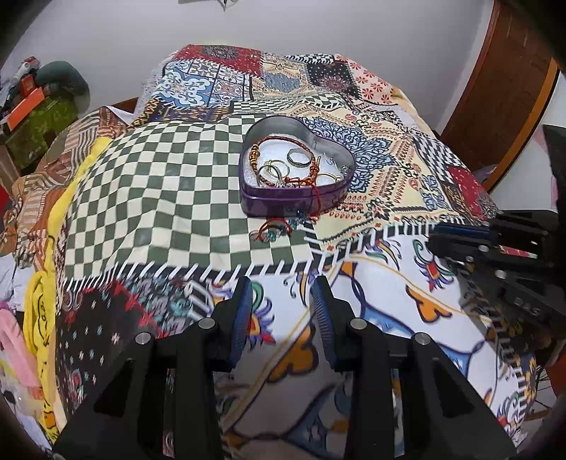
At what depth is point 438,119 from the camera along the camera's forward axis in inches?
61.87

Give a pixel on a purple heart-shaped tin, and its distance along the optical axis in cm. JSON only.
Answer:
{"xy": [294, 198], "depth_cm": 16.1}

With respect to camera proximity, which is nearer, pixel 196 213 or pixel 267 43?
pixel 196 213

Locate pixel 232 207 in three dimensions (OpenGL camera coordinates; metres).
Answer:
(-0.042, 0.017, -0.173)

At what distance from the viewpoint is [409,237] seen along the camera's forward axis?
0.459ft

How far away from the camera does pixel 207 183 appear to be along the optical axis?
179 millimetres

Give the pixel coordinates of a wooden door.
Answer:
[502,88]

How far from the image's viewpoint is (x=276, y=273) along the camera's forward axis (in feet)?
0.47

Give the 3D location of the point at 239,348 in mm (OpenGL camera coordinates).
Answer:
(-17, -46, -73)

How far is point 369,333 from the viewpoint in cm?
6.4

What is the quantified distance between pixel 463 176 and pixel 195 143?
1.326 ft

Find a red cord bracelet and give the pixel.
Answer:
(271, 228)

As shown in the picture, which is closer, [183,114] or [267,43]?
[183,114]

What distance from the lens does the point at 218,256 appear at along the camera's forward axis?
148mm

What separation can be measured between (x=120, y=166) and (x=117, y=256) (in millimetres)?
94

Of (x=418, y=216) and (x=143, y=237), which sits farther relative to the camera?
(x=418, y=216)

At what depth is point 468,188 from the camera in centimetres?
25.4

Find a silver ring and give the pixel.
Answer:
(299, 156)

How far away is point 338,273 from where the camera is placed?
0.451 ft

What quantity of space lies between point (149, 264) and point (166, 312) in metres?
0.04

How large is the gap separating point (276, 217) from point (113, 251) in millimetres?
135
